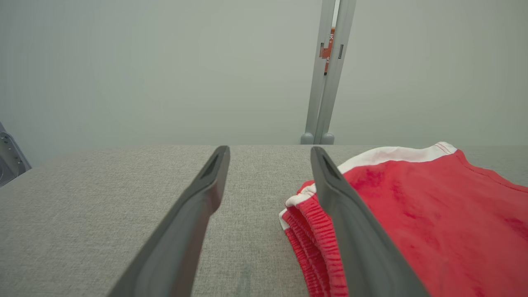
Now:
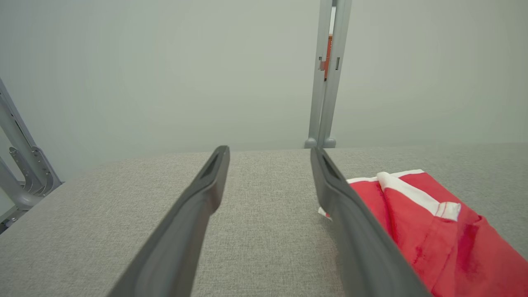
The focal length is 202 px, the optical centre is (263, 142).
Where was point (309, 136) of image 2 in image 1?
[306, 130]
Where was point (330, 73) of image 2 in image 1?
[331, 66]
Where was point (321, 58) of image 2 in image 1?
[324, 45]
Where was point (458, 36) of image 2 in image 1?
[469, 31]
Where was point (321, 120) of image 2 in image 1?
[319, 115]
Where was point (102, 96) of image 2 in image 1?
[78, 78]
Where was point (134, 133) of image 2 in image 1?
[114, 121]
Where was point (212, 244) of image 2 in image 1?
hidden
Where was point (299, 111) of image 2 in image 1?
[296, 104]
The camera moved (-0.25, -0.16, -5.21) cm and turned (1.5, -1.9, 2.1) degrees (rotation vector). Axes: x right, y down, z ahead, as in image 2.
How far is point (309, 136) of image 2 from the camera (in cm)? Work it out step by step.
In image 1: (306, 130)
Lens distortion: small
Corrected for the turn = (306, 130) rotated by (-1.5, 1.9, -2.1) degrees = (313, 134)
Disparity in x = 313 - 309 = 4 px, too small to triangulate
Estimated depth ≈ 68.8 cm
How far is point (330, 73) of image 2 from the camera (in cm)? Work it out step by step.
In image 1: (331, 66)
Lens distortion: small
Corrected for the turn = (331, 66) rotated by (-1.5, 1.9, -2.1) degrees = (335, 69)
Disparity in x = 335 - 330 = 5 px, too small to triangulate
Estimated depth ≈ 59.0 cm
